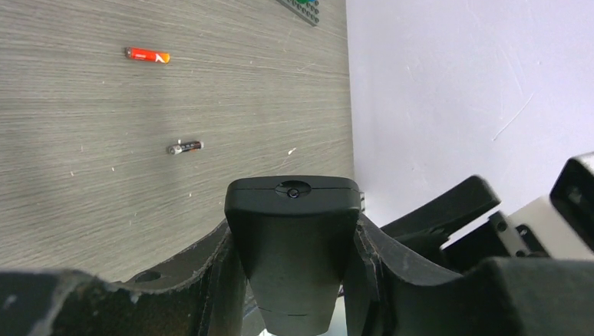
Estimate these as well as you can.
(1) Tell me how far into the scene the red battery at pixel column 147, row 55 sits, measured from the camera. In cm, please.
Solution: 32.7 centimetres
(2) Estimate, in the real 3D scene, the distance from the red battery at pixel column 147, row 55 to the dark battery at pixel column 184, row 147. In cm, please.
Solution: 9.9 centimetres
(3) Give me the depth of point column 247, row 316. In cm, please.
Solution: 46.7 centimetres
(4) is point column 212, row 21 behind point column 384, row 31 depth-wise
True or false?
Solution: False
